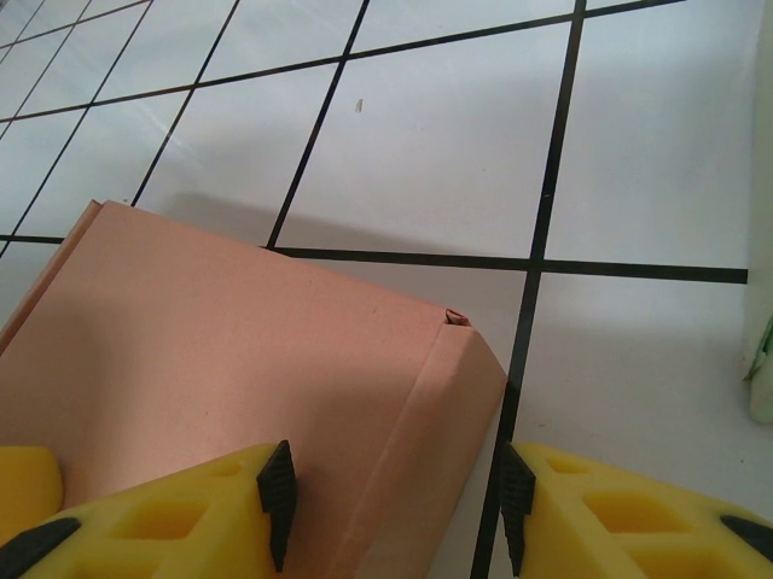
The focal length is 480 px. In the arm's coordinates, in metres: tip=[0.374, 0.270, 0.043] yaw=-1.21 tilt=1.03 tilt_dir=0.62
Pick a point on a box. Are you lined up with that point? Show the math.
Box: pixel (167, 346)
Going straight down, the gripper lands at: (396, 470)
Error right in the picture ≈ -0.061 m
Error up in the picture ≈ 0.035 m
Picture right, in the arm's axes = (cos(yaw), sin(yaw)) = (cos(-1.21), sin(-1.21)) = (0.353, -0.936)
Picture up, in the arm's axes = (-sin(yaw), cos(yaw)) = (0.936, 0.353)
Move = error right × picture right + error up × picture up = -0.061 × (0.353, -0.936) + 0.035 × (0.936, 0.353) = (0.011, 0.069) m
New position = tip + move = (0.374, 0.270) + (0.011, 0.069) = (0.385, 0.339) m
Distance to move = √(0.011² + 0.069²) = 0.070 m
Lined up (within 0.02 m)? 0.070 ≥ 0.02, so no
